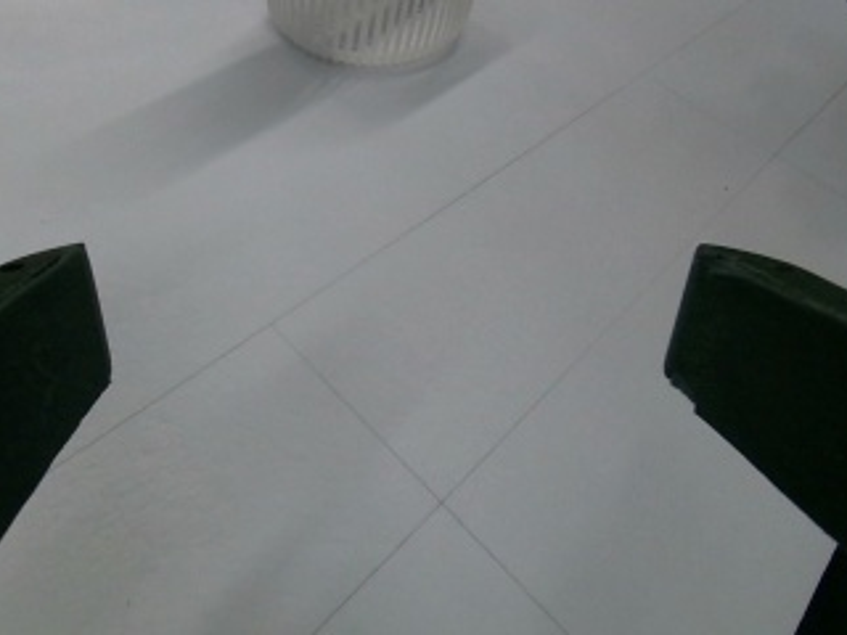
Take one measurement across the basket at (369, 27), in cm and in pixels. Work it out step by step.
True span ≈ 10.7 cm
Edges: (279, 34), (461, 34)
Apparent span = 461 - 279 = 182 px
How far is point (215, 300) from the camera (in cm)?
23.1
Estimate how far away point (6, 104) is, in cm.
27.5
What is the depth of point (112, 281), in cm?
22.9
